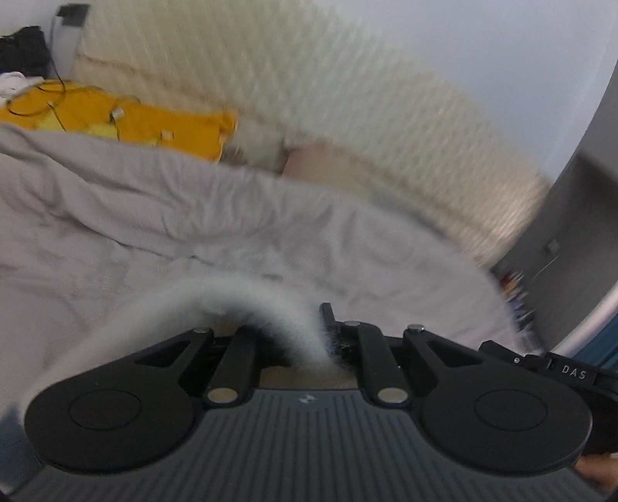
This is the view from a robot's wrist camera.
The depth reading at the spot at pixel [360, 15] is 602 mm.
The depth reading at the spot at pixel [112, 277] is 388 mm.
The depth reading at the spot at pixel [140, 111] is 636 mm.
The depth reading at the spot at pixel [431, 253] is 877 mm.
